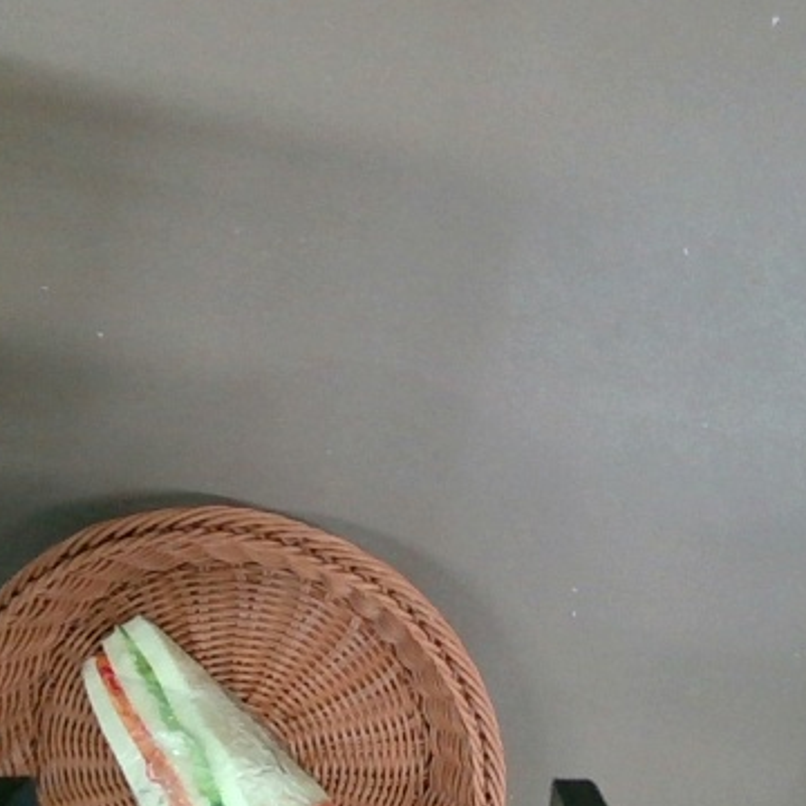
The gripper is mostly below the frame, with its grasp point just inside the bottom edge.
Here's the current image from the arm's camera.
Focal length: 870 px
Given the round reddish-brown basket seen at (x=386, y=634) and the sandwich, the closer one to the gripper is the sandwich.
